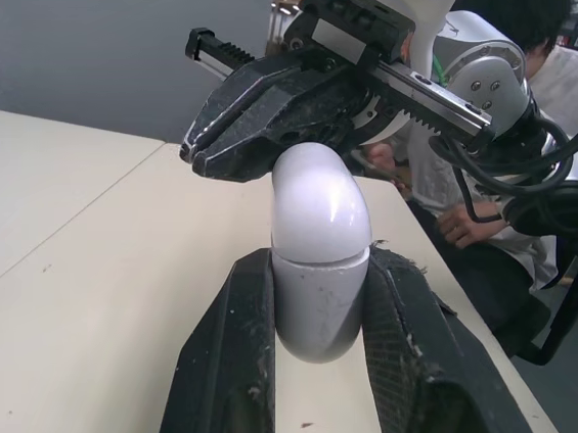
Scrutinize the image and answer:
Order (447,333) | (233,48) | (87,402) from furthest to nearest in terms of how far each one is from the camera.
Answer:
(87,402) → (233,48) → (447,333)

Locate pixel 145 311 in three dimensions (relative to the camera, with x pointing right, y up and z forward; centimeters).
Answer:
(-9.8, -6.6, 27.5)

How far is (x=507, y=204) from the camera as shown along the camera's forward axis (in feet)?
0.897

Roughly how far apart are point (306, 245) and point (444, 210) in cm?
102.4

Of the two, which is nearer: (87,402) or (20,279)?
(87,402)

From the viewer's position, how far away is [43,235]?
13.31 inches

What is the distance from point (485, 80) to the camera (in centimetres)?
21.7

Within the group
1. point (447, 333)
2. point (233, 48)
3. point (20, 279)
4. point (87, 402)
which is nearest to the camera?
point (447, 333)

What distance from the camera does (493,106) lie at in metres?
0.232

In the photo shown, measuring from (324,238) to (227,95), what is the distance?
0.049 m

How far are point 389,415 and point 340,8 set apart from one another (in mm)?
124

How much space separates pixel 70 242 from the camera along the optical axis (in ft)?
1.103

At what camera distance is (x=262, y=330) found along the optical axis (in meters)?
0.065

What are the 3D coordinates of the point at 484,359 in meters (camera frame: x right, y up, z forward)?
(0.031, -0.022, 0.063)

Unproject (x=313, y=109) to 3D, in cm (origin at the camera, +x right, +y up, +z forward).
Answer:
(0.7, 3.2, 12.3)

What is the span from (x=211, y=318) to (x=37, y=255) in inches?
11.96

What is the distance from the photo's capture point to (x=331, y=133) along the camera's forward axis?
0.141 metres

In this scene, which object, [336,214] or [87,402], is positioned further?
[87,402]

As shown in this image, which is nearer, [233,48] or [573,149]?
[233,48]

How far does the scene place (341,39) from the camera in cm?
13.8

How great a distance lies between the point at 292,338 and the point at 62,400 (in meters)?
0.182

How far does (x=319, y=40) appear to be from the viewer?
0.460 feet
